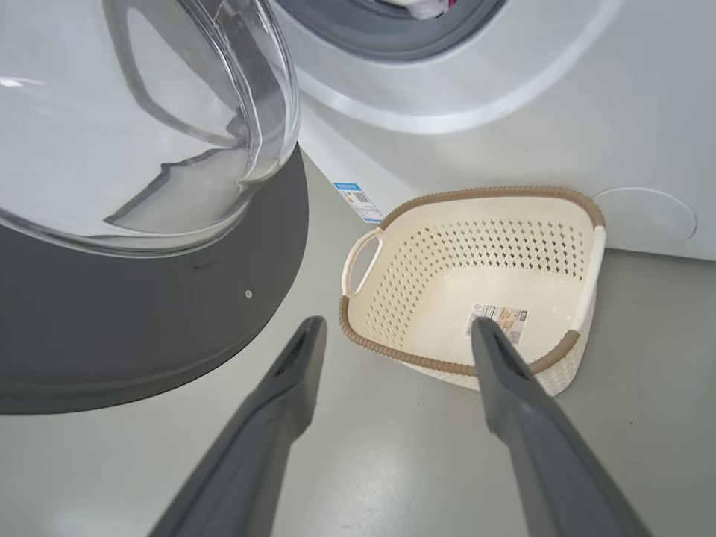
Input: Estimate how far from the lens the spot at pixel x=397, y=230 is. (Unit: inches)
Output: 21.2 in.
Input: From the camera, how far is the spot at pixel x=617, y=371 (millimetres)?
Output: 384 mm.
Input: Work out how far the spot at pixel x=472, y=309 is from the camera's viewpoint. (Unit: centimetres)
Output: 52.9 cm.
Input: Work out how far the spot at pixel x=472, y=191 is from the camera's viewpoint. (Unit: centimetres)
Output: 46.5 cm.
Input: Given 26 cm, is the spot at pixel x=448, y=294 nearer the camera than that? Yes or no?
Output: No.
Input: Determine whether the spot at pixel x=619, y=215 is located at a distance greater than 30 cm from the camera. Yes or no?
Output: Yes.
